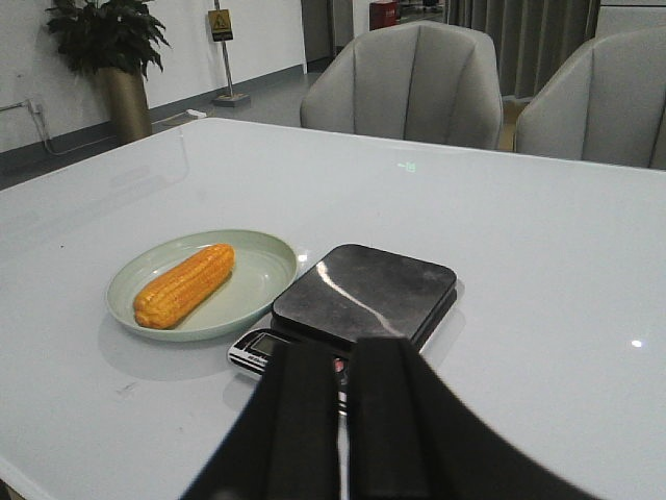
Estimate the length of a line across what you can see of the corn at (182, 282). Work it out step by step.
Actual size ≈ 4.4 cm
Edge pixels: (171, 269), (199, 303)
Size in pixels = √((199 - 171)² + (303 - 269)²) = 44 px
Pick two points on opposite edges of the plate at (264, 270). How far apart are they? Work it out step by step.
Actual size ≈ 19.2 cm
Edge pixels: (107, 305), (297, 267)
Size in pixels = √((297 - 107)² + (305 - 267)²) = 194 px
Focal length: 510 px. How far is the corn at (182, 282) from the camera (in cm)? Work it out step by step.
Depth = focal length · actual size / size in pixels = 510 · 4.4 / 44 = 51.0 cm
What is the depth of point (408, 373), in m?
0.101
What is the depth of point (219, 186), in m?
0.833
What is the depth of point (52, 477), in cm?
36.8
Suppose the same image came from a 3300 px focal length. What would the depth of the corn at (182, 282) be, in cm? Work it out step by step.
Depth = focal length · actual size / size in pixels = 3300 · 4.4 / 44 = 330.0 cm
